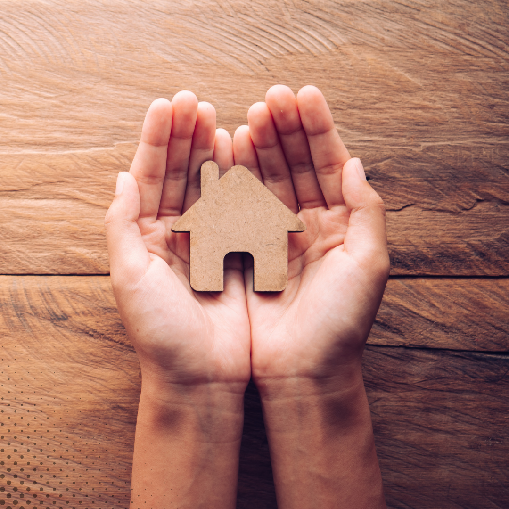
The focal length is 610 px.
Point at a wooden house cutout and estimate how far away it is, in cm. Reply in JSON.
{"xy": [237, 229], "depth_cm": 33.6}
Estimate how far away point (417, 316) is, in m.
0.36
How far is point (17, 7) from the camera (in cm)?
36.8
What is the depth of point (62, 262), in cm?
36.3
